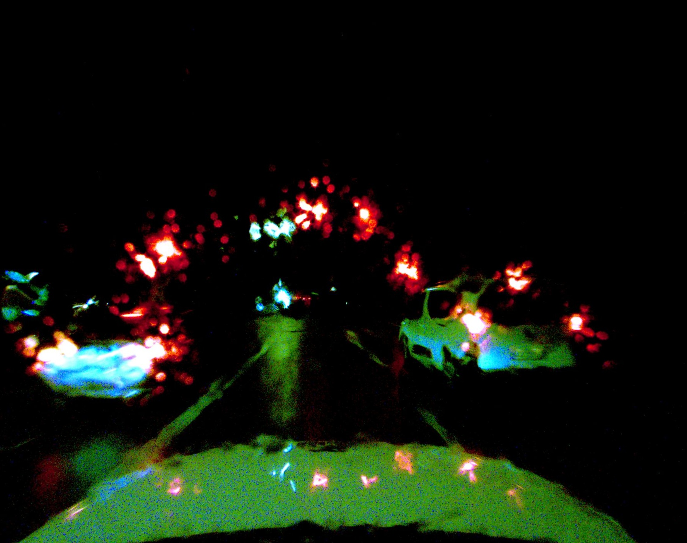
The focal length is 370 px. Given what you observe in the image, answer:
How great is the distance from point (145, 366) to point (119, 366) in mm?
347

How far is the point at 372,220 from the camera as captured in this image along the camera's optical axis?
22.1 metres

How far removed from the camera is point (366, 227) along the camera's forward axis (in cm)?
2224

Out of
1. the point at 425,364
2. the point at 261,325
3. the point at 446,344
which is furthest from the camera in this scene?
the point at 261,325

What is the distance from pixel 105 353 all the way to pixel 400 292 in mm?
22024

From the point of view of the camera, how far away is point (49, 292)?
145 feet

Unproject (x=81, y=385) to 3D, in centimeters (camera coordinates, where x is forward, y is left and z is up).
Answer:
(468, 348, -148)

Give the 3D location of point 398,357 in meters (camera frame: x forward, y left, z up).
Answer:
(9.25, -1.35, -2.11)

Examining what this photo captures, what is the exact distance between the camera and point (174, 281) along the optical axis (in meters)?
12.2

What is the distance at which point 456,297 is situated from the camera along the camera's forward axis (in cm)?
554

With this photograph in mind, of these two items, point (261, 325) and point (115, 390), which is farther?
point (261, 325)

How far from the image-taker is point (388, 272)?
43766 mm

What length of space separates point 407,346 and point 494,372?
3570mm

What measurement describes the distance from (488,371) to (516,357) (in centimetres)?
43

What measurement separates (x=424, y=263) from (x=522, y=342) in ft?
92.1

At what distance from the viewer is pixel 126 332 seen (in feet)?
16.0

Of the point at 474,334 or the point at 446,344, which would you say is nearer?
the point at 474,334

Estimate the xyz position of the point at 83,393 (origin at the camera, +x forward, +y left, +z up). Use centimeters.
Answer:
(464, 343, -157)

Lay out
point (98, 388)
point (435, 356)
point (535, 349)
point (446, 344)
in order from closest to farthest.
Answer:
point (98, 388) < point (535, 349) < point (446, 344) < point (435, 356)

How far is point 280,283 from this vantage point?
134 ft

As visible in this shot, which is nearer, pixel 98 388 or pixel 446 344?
pixel 98 388

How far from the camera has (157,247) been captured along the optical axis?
102ft

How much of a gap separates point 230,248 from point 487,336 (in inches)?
1200
